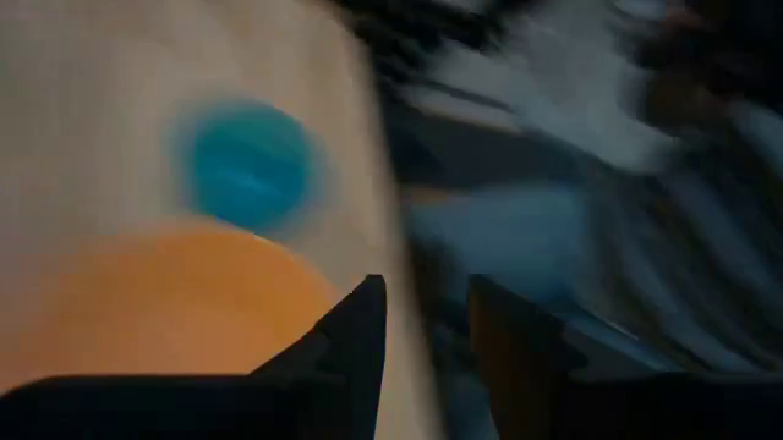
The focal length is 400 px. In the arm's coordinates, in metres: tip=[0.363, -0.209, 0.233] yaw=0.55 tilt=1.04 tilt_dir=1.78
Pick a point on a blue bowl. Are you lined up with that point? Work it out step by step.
Blue bowl: at (251, 152)
Going straight down, the gripper lands at: (246, 413)
Gap right in the picture: about -0.044 m
Gap up in the picture: about 0.218 m
Picture right, in the arm's axes = (cos(yaw), sin(yaw)) = (cos(0.55), sin(0.55)) = (0.853, 0.523)
Picture up, in the arm's axes = (-sin(yaw), cos(yaw)) = (-0.523, 0.853)
Move = gap right * picture right + gap up * picture up = -0.044 * (0.853, 0.523) + 0.218 * (-0.523, 0.853) = (-0.152, 0.163) m
Goal = tip + move = (0.363, -0.209) + (-0.152, 0.163) = (0.211, -0.046) m
Distance to move = sqrt((-0.152)^2 + 0.163^2) = 0.223 m
Lined up (within 0.02 m)? 0.223 >= 0.02, so no
